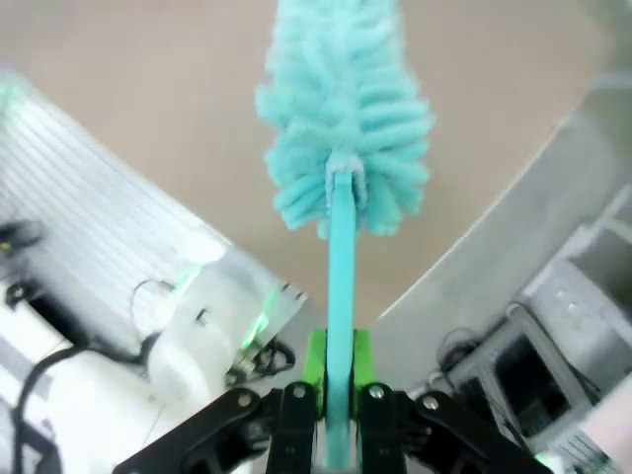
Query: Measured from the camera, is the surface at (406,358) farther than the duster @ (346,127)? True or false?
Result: true
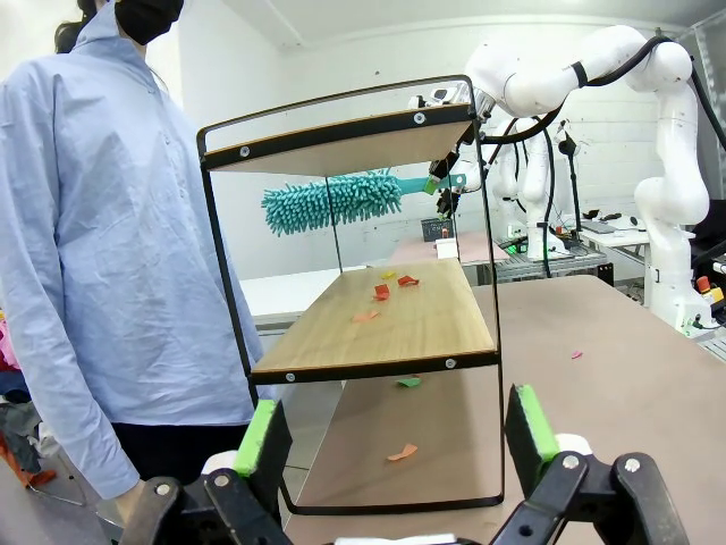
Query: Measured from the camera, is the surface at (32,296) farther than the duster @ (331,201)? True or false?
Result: false
